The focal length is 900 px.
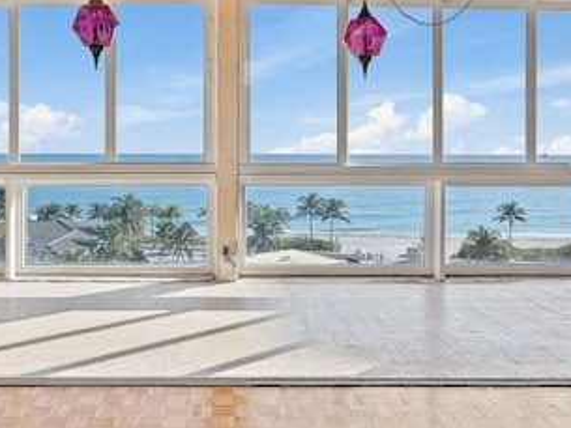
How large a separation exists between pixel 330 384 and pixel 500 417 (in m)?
0.90

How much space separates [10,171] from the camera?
8193 millimetres

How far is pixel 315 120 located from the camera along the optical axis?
339 inches

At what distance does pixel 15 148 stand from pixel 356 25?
369cm

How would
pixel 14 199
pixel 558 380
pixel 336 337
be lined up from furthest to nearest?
pixel 14 199 > pixel 336 337 > pixel 558 380

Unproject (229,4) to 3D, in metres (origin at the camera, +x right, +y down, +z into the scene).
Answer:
(-0.51, -1.92, 8.12)

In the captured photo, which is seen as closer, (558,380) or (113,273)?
(558,380)

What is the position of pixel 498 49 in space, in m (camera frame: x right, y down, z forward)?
(2.12, -1.64, 8.98)

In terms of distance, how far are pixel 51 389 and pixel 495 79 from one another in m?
6.02

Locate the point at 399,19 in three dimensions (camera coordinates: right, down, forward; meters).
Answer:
(1.12, -1.91, 8.77)

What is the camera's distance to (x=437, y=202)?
8.48 metres

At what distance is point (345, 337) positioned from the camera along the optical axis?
5767 mm

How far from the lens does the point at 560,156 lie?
8985mm

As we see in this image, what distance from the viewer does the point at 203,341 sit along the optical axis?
5.59 m

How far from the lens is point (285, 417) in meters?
4.08

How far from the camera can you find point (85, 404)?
4.24 meters

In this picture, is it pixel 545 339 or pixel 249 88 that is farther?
pixel 249 88

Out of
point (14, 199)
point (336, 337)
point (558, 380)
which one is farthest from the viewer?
point (14, 199)

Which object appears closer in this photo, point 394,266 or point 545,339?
point 545,339

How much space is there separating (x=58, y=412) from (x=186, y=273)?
4.28m

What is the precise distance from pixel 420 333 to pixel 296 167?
111 inches

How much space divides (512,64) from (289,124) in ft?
7.57

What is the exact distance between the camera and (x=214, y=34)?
827 cm
